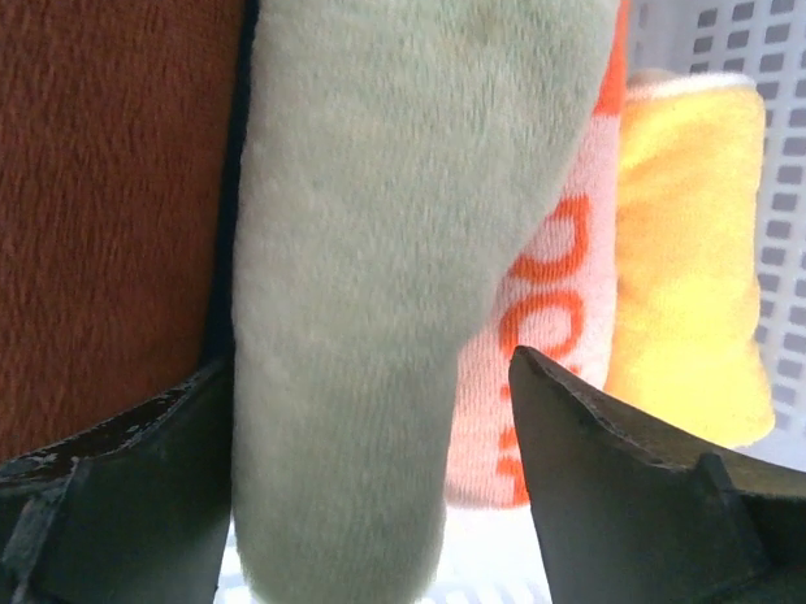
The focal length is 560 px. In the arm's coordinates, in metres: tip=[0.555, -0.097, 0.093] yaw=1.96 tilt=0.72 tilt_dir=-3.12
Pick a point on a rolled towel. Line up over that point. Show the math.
Rolled towel: at (391, 240)
Going straight down, the gripper lands at: (382, 356)
Error right in the image ≈ -0.011 m
Error up in the image ≈ 0.037 m
Image right, in the arm's axes = (cos(yaw), sin(yaw)) = (cos(1.96), sin(1.96)) = (-0.379, 0.925)
Image up, in the arm's axes = (-sin(yaw), cos(yaw)) = (-0.925, -0.379)
Move = error right × image right + error up × image up = -0.011 × (-0.379, 0.925) + 0.037 × (-0.925, -0.379) = (-0.030, -0.024) m
Goal = tip + move = (0.555, -0.097) + (-0.030, -0.024) = (0.525, -0.121) m
Distance to move = √((-0.030)² + (-0.024)²) = 0.038 m
Lined up before moving (within 0.02 m)? 0.038 ≥ 0.02, so no
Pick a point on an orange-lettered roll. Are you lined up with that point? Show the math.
Orange-lettered roll: at (554, 305)
Going straight down, the gripper lands at: (382, 356)
Error right in the image ≈ 0.050 m
Error up in the image ≈ 0.011 m
Image right, in the arm's axes = (cos(yaw), sin(yaw)) = (cos(1.96), sin(1.96)) = (-0.379, 0.925)
Image up, in the arm's axes = (-sin(yaw), cos(yaw)) = (-0.925, -0.379)
Move = error right × image right + error up × image up = 0.050 × (-0.379, 0.925) + 0.011 × (-0.925, -0.379) = (-0.029, 0.042) m
Goal = tip + move = (0.555, -0.097) + (-0.029, 0.042) = (0.526, -0.055) m
Distance to move = √((-0.029)² + 0.042²) = 0.051 m
Lined up (within 0.02 m)? 0.051 ≥ 0.02, so no
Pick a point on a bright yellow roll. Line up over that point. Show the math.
Bright yellow roll: at (690, 266)
Going straight down, the gripper lands at: (382, 356)
Error right in the image ≈ 0.116 m
Error up in the image ≈ 0.015 m
Image right, in the arm's axes = (cos(yaw), sin(yaw)) = (cos(1.96), sin(1.96)) = (-0.379, 0.925)
Image up, in the arm's axes = (-sin(yaw), cos(yaw)) = (-0.925, -0.379)
Move = error right × image right + error up × image up = 0.116 × (-0.379, 0.925) + 0.015 × (-0.925, -0.379) = (-0.058, 0.102) m
Goal = tip + move = (0.555, -0.097) + (-0.058, 0.102) = (0.497, 0.005) m
Distance to move = √((-0.058)² + 0.102²) = 0.117 m
Lined up before moving (within 0.02 m)? 0.117 ≥ 0.02, so no
